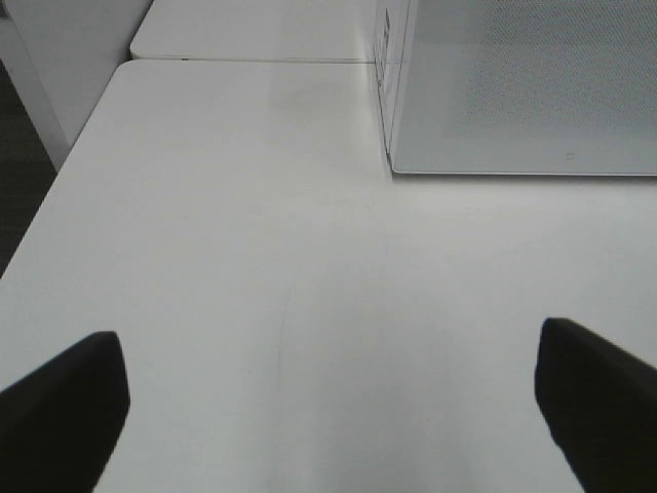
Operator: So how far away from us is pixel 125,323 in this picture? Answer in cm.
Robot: From the lens, pixel 125,323 is about 42.1 cm away.
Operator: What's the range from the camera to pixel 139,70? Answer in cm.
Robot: Relative to the camera, pixel 139,70 sits at a depth of 68.9 cm.
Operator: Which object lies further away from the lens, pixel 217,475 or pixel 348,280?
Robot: Comparing pixel 217,475 with pixel 348,280, the object at greater depth is pixel 348,280.
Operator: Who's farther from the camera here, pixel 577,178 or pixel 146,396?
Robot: Given pixel 577,178 and pixel 146,396, the farther one from the lens is pixel 577,178.
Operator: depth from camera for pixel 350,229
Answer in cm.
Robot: From the look of it, pixel 350,229 is 49.7 cm from the camera.
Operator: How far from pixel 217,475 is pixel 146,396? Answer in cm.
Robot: The distance of pixel 146,396 from pixel 217,475 is about 8.1 cm.
